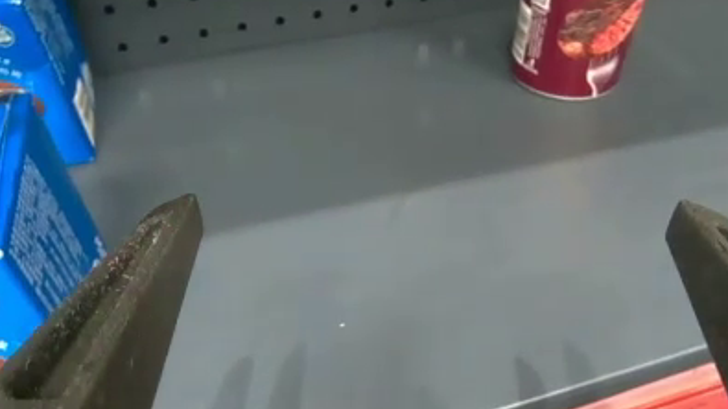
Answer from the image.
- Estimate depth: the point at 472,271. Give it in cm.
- 24.8 cm
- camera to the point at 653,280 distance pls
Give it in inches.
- 9.5 in
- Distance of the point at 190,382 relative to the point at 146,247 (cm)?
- 12.6 cm
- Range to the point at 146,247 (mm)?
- 106 mm
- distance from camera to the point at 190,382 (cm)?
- 21.5 cm
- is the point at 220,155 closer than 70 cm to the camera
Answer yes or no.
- Yes
